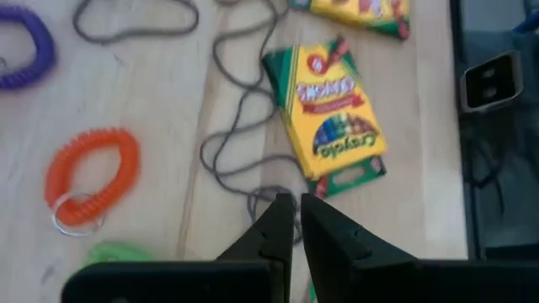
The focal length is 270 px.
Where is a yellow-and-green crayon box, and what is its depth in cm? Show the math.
Location: (335, 135)
Opposite edges: (300, 47), (355, 184)
Apparent size = √((355 - 300)² + (184 - 47)²) = 148 px
True size ≈ 11.1 cm
Depth = focal length · true size / apparent size = 270 · 11.1 / 148 = 20.2 cm
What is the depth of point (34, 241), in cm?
14.3
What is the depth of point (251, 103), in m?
0.195
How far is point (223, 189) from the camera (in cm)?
17.7
